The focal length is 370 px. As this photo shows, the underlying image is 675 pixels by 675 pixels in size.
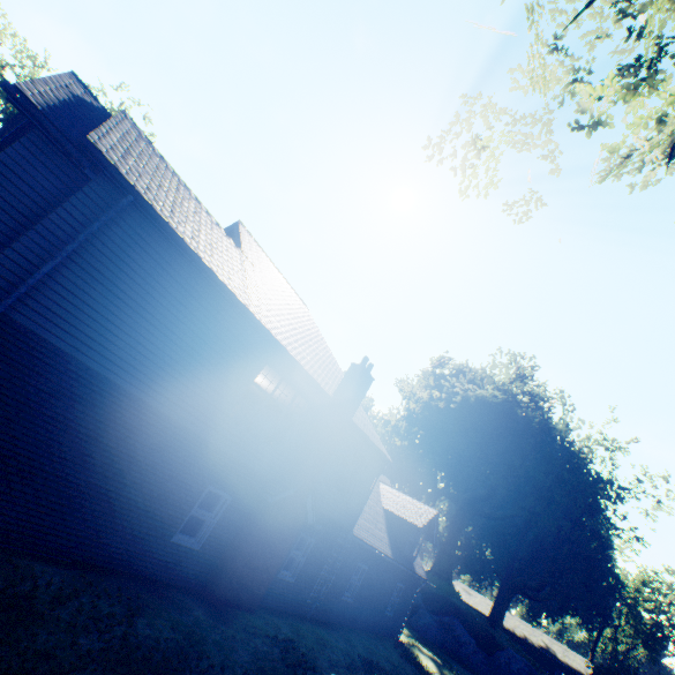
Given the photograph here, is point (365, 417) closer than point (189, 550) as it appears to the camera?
No

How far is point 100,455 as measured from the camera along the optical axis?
8.46 m

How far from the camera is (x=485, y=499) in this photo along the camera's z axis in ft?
151

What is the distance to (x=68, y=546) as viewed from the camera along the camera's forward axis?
8264mm

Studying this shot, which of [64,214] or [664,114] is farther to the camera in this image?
[64,214]

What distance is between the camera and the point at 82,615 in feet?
21.9

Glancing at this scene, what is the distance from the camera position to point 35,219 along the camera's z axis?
24.4ft

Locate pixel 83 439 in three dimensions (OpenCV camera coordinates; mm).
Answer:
(-5516, 2211, 8154)

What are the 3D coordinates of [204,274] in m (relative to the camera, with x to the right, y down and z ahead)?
(-3.33, -1.59, 9.33)

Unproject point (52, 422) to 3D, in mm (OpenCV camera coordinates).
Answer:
(-5844, 1754, 7702)

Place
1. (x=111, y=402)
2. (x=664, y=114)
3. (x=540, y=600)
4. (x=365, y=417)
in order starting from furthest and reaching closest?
(x=540, y=600) → (x=365, y=417) → (x=111, y=402) → (x=664, y=114)

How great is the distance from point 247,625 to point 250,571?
134cm

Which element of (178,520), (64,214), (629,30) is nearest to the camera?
(629,30)

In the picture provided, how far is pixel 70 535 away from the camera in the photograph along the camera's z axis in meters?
8.27

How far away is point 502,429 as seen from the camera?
141 feet

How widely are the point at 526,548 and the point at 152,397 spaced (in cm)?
5389

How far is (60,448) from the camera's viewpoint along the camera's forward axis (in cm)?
788

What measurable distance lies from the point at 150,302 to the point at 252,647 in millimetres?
9104

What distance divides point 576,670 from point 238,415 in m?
62.3

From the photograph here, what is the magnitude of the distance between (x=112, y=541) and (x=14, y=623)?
10.6ft

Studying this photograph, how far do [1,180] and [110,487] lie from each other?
6725 mm

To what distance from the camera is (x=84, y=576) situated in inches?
293

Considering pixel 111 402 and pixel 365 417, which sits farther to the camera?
pixel 365 417
